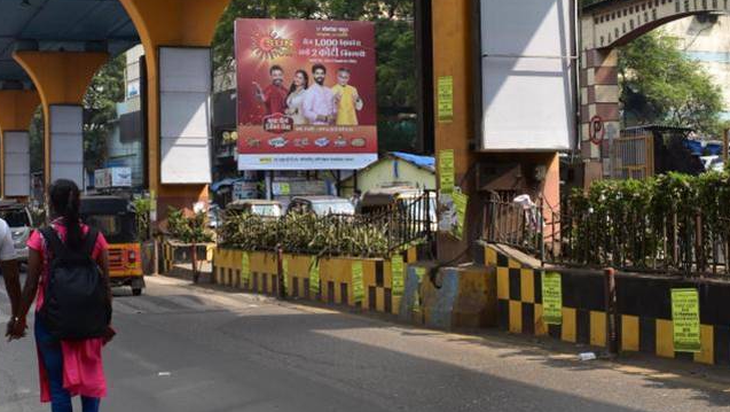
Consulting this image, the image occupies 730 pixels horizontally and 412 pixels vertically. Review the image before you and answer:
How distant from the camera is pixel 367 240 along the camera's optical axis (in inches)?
676

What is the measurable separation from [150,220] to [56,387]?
24.9 meters

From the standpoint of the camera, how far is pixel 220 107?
2184 inches

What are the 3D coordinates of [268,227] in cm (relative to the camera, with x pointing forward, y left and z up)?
(2135, 180, -41)

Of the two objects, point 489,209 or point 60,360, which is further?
point 489,209

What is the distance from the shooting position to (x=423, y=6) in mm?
15843

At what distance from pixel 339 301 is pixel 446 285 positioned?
4315mm

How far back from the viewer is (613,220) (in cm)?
1127

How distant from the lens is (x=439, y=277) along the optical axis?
1383 cm

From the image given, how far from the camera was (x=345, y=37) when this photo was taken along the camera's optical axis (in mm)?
37814

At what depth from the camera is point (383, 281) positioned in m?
15.8

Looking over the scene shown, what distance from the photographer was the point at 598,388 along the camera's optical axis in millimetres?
9005

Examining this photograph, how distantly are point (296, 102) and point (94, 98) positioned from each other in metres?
40.5

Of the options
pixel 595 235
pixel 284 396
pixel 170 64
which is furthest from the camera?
pixel 170 64

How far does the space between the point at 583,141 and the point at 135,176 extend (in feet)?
148

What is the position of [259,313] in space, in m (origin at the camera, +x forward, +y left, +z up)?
(16.61, 1.54, -1.57)

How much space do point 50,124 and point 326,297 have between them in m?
29.9

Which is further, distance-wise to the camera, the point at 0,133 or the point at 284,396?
the point at 0,133

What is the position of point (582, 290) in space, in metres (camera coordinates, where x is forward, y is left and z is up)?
(11.36, -2.13, -0.83)

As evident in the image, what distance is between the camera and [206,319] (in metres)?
15.8

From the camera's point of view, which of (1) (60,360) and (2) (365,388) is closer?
(1) (60,360)

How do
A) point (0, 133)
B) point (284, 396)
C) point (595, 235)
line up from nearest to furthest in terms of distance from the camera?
point (284, 396) < point (595, 235) < point (0, 133)

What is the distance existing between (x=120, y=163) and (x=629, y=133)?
47351 mm
